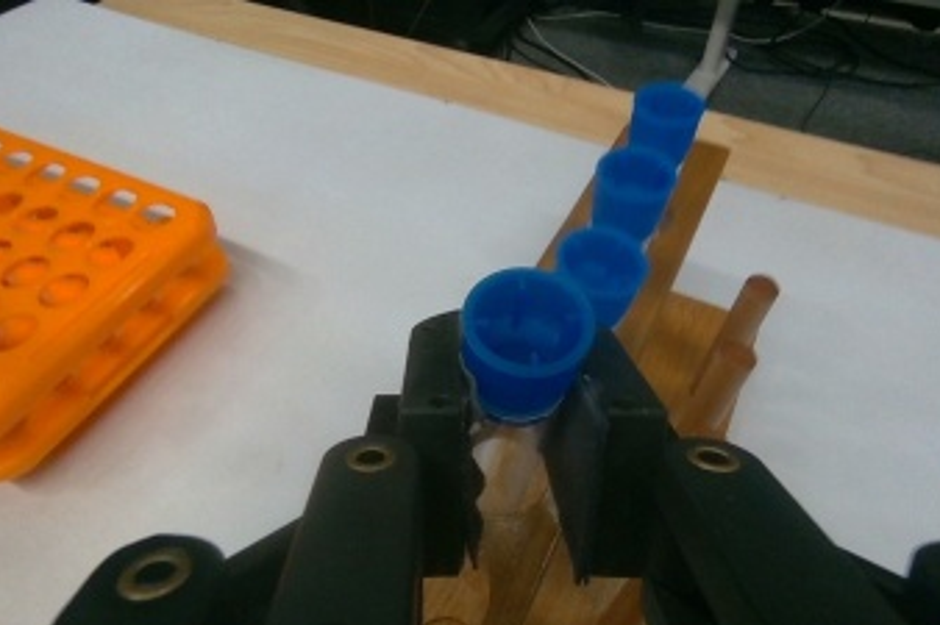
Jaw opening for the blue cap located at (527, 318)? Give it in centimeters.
1.6
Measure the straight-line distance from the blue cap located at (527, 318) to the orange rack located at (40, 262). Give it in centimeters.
22.6
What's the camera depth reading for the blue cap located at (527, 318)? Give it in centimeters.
8.5
